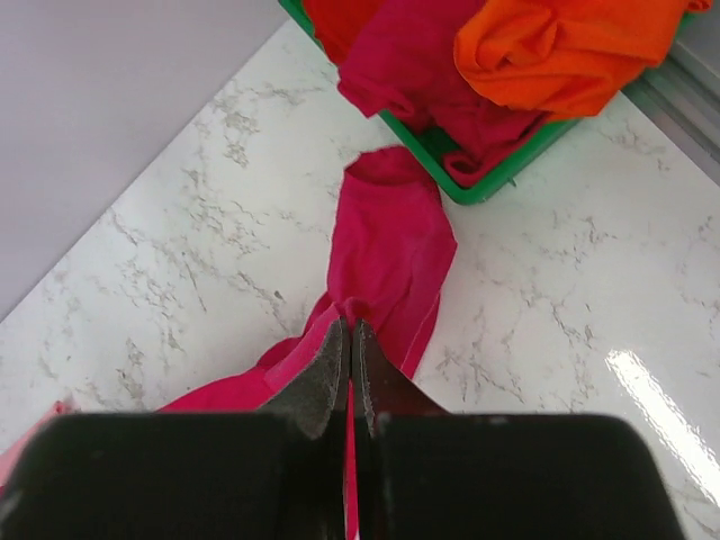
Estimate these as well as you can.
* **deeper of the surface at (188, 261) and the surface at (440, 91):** The surface at (188, 261)
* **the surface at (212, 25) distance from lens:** 0.54 m
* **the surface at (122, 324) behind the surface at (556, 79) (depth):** 0.34 m
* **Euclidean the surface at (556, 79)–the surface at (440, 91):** 0.09 m
